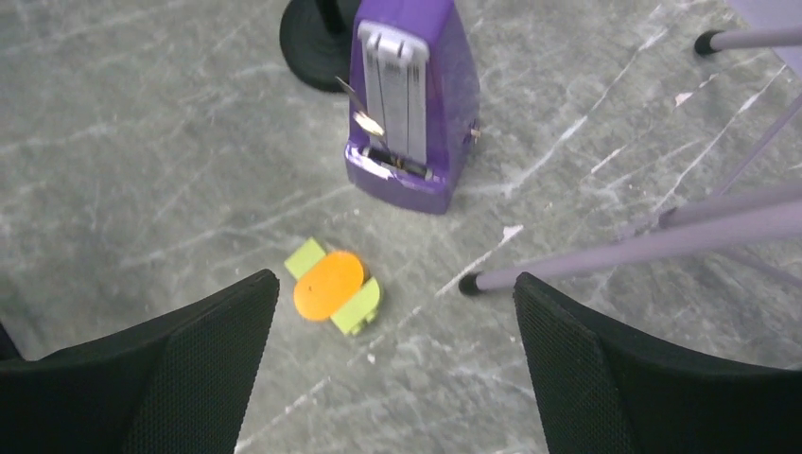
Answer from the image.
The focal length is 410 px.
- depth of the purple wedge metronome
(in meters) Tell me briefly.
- That's 0.189 m.
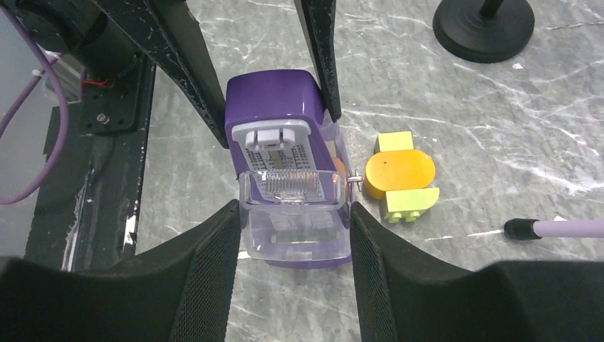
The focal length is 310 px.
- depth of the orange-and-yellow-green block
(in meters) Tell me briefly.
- That's 0.285 m.
